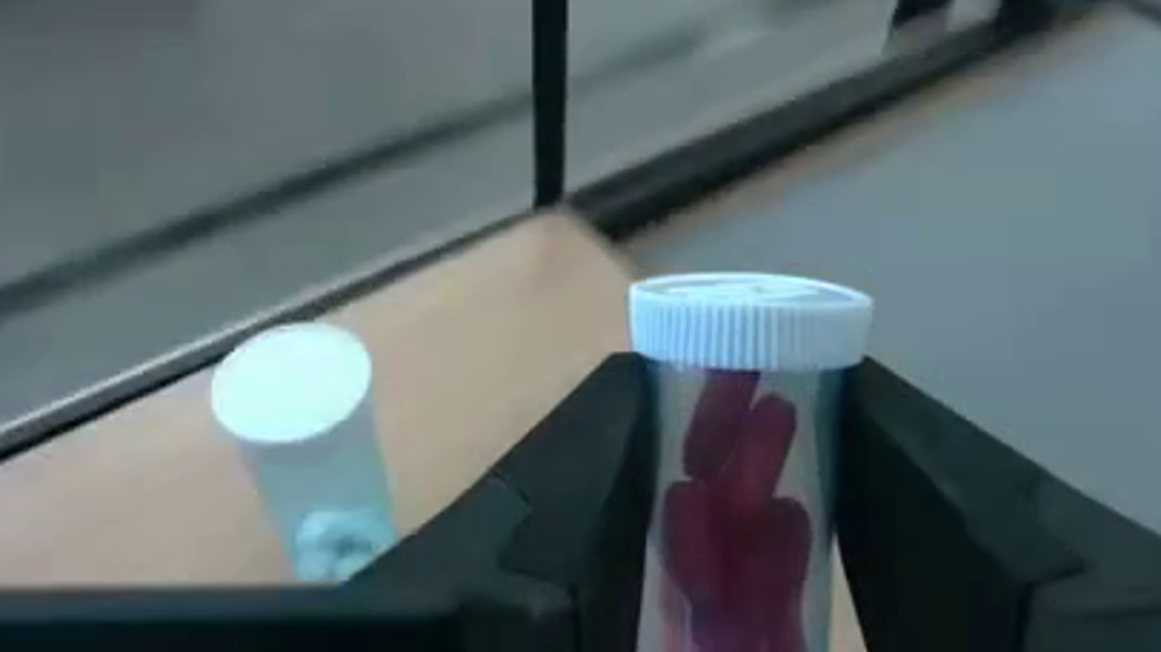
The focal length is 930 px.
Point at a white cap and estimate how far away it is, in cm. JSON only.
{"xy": [719, 321], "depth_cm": 9.2}
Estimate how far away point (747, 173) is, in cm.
37.1
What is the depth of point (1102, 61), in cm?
46.1
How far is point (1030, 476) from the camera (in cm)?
7.4
